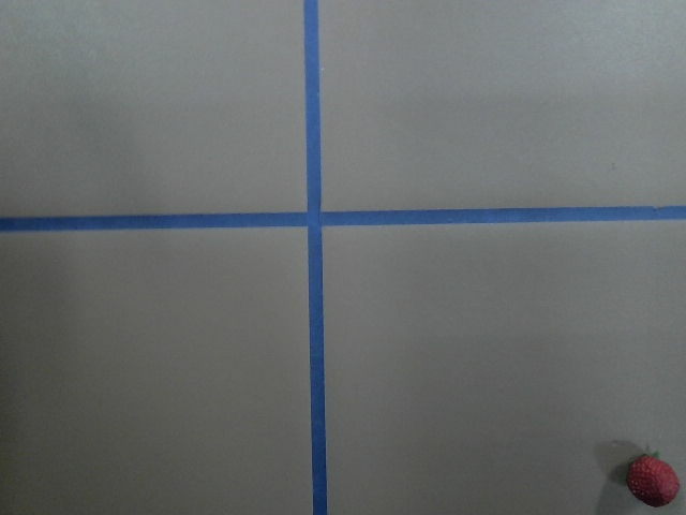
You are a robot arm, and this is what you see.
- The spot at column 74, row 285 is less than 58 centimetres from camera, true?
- yes
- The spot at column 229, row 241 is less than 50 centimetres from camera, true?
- yes
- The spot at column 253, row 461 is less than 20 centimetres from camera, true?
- no
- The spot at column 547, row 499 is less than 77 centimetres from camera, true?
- yes
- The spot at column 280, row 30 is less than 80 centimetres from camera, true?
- yes
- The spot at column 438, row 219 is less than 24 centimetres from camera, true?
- no
